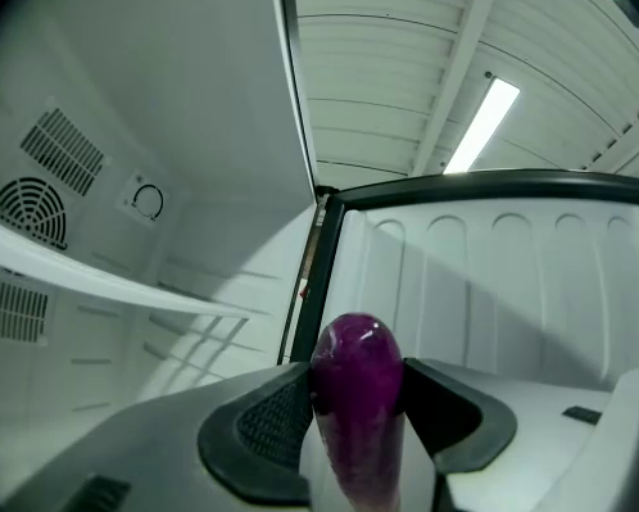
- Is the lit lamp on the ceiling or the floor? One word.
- Ceiling
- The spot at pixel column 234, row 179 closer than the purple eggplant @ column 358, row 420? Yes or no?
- no
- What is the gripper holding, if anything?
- It is holding a shiny purple object that looks like an eggplant.
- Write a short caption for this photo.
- A gripper holds a shiny purple object in front of an open white fridge.
